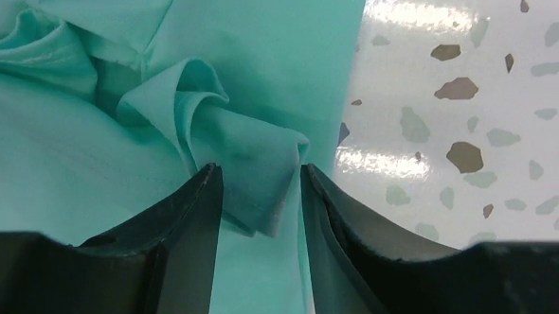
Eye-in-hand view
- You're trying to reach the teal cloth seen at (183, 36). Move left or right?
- Confirmed: left.
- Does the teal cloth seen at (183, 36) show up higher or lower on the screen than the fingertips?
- The teal cloth seen at (183, 36) is higher in the shot.
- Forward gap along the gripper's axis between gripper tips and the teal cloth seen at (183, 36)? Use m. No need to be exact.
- Still 0.06 metres.
